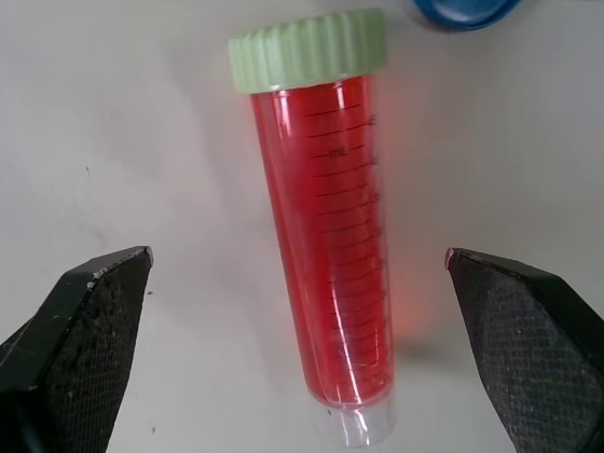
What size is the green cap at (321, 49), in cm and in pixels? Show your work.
Actual size ≈ 3.5 cm
Edges: (231, 67), (384, 37)
Size in the image = √((384 - 231)² + (67 - 37)²) = 156 px
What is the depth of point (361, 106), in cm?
9.4
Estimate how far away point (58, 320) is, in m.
0.063
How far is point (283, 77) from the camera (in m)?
0.089
